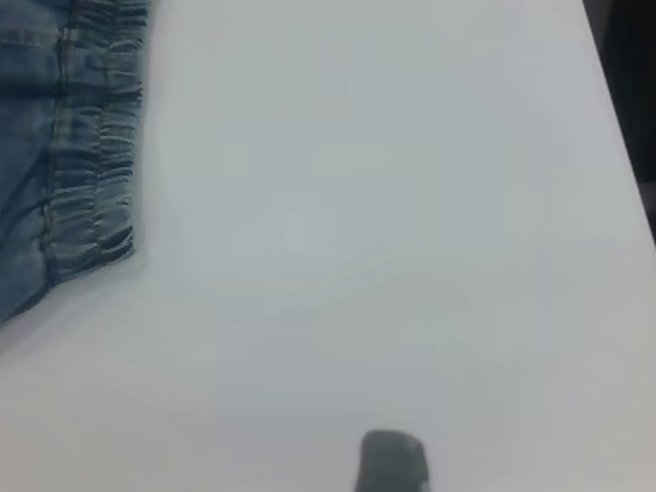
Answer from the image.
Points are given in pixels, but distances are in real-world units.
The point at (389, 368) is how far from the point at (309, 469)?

2.2 inches

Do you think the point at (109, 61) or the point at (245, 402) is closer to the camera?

the point at (245, 402)

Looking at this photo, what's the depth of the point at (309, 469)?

16.1 inches

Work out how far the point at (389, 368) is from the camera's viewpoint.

17.0 inches

